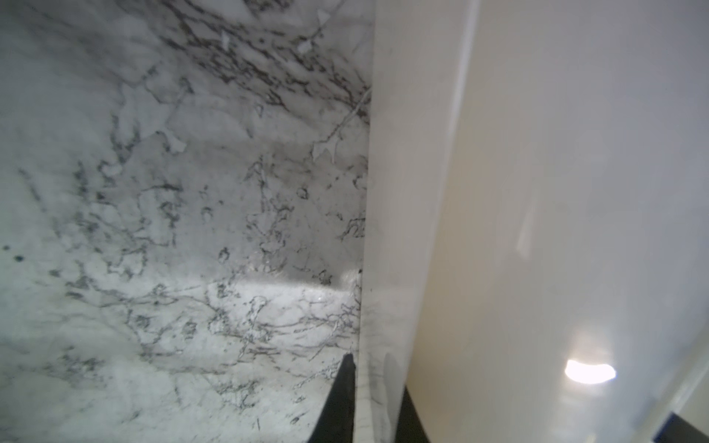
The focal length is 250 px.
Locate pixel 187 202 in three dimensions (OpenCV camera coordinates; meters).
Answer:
(-0.064, -0.008, 0.091)

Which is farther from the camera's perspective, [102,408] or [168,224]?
[102,408]

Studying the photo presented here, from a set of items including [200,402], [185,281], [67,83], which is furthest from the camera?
[200,402]

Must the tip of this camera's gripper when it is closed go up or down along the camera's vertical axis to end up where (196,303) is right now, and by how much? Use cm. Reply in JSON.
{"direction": "up", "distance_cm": 1.9}

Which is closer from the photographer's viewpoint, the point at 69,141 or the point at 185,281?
the point at 69,141

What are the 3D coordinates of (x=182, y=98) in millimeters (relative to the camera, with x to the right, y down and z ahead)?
(-58, -39, 80)

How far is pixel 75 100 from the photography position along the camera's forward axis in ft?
0.247

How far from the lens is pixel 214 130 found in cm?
8.4

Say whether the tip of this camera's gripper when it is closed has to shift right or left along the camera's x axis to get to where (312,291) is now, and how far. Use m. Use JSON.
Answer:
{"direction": "left", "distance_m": 0.022}

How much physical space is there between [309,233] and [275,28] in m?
0.066

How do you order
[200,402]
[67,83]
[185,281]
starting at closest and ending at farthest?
[67,83] < [185,281] < [200,402]

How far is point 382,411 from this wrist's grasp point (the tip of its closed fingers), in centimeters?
6.9

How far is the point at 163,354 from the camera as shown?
11.4cm

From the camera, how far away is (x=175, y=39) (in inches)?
2.92

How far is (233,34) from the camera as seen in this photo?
0.249 feet

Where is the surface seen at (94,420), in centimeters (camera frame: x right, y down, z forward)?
(-13.1, 8.9, 12.1)

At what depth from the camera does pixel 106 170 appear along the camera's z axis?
8.3 centimetres

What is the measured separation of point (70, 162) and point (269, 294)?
0.257 ft

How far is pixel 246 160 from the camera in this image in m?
0.089

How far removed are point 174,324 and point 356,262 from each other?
0.084 metres

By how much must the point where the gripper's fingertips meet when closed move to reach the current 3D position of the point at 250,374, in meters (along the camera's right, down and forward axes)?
(-0.057, 0.021, 0.031)

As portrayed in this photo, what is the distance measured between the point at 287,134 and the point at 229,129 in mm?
19

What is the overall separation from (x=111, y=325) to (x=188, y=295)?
3.4 centimetres

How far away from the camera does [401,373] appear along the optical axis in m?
0.140

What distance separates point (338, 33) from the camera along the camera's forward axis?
7.8cm

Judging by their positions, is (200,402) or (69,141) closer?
(69,141)
